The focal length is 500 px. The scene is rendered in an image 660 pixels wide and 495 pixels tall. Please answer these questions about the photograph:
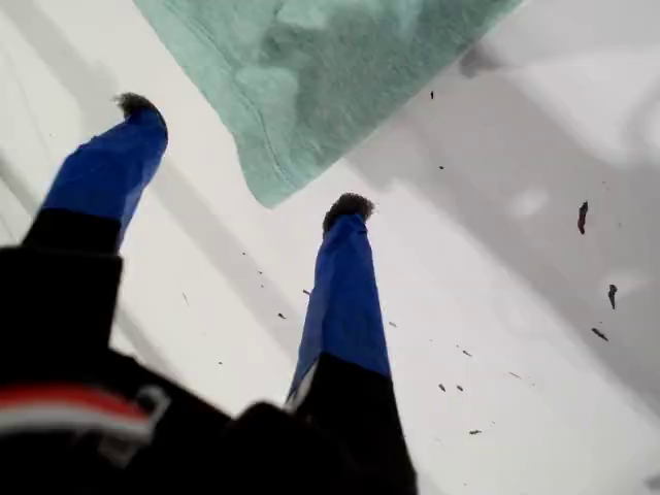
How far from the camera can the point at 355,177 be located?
192mm

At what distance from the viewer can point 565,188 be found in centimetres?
15.2

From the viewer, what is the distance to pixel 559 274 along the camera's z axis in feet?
0.55

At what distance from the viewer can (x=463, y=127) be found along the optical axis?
160mm

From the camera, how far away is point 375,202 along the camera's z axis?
19.2cm

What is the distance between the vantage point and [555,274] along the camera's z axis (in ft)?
0.55

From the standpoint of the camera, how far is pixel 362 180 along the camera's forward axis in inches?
7.52

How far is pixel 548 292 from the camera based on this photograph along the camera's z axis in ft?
0.57
